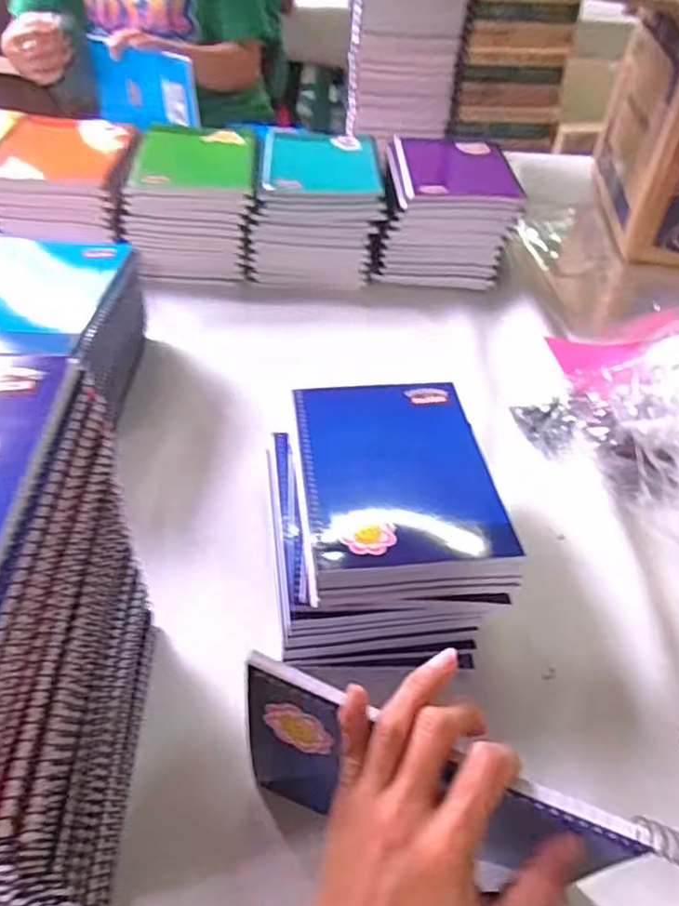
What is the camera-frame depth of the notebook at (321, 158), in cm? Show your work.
Edge pixels: (261, 158), (380, 168)
Real span across the view ≈ 15.8 cm
Span in the image = √((380 − 261)² + (168 − 158)²) = 119 px
Focal length ≈ 650 px
Depth = focal length × real span / span in the image = 650 × 15.8 / 119 = 86.3 cm
